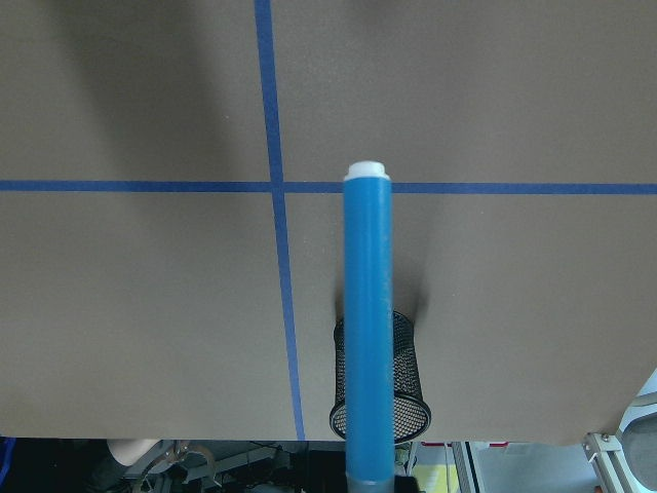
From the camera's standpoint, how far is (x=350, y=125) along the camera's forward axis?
0.341 m

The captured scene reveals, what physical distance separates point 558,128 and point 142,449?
1003mm

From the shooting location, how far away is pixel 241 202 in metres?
0.386

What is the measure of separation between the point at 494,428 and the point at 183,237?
1.520 feet

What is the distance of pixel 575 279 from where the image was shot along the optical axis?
1.431 ft

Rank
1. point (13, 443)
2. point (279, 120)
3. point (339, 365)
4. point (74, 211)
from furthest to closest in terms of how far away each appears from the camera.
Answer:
point (13, 443)
point (339, 365)
point (74, 211)
point (279, 120)

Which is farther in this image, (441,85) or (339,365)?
(339,365)

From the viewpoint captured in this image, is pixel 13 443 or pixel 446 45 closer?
pixel 446 45

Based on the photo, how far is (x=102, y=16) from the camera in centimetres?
29.5

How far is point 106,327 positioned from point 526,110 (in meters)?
0.440

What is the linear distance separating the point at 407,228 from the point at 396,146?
7.9cm

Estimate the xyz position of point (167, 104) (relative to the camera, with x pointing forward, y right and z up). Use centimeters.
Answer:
(33.2, -11.3, 9.9)

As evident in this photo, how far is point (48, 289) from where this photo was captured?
454mm

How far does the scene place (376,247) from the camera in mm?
128

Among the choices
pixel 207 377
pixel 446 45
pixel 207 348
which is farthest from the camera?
pixel 207 377

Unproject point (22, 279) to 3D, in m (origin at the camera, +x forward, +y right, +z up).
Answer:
(0.446, -0.290, -0.033)

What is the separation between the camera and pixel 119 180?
37.3 centimetres

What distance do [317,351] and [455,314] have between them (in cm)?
15.1

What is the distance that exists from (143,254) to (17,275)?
129 mm

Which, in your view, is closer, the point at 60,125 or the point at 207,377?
the point at 60,125

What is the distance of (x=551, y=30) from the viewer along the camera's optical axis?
297 mm

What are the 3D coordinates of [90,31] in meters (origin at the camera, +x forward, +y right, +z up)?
(0.301, -0.152, 0.136)

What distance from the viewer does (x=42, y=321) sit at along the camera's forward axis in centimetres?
48.6
